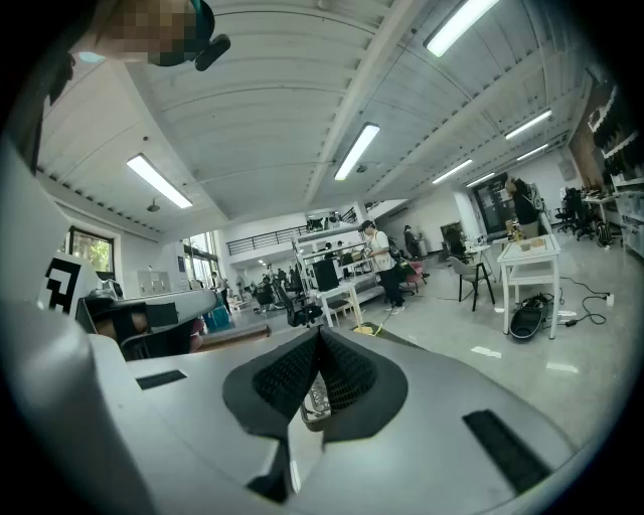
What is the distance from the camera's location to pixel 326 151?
2.008 meters

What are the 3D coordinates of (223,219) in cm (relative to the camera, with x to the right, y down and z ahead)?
(-227.0, -80.3, 309.1)

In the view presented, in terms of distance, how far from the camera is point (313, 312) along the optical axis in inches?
93.08

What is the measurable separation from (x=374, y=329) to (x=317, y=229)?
2776 mm

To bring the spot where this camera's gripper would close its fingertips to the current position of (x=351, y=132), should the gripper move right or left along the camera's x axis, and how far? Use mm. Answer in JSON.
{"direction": "right", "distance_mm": 427}

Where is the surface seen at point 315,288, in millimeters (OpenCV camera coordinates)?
(-137, 622, 2779)

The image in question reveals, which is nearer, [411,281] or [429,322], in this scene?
[429,322]

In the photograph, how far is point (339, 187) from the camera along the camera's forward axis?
353.7 centimetres

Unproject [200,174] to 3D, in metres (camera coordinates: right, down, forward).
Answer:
(-1.790, -1.178, 1.723)

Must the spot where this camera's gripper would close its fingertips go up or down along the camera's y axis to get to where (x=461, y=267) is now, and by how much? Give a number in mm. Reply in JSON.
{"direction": "down", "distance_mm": 117}

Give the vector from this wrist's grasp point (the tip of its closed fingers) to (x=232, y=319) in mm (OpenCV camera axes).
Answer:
(-2737, 1924, 3945)

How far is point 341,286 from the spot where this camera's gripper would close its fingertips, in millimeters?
2368

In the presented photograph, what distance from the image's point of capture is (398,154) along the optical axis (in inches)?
101.41

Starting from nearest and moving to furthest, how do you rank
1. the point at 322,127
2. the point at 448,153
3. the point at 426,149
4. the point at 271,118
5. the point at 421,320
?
the point at 271,118 → the point at 322,127 → the point at 421,320 → the point at 426,149 → the point at 448,153

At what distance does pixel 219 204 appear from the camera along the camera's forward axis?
2560mm

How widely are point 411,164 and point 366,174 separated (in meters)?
1.018

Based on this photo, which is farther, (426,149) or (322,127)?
(426,149)

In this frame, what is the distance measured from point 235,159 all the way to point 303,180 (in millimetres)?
1363

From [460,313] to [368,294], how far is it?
6.476 feet

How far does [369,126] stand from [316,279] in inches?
85.12

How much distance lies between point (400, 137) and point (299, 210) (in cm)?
273.1

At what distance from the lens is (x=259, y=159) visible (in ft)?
6.332

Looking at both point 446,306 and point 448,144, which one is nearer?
point 446,306

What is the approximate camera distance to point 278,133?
1576mm

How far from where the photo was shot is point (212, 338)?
2680mm

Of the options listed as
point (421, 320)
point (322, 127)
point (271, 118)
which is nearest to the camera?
point (271, 118)

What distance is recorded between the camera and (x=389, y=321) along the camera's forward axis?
220.2 centimetres
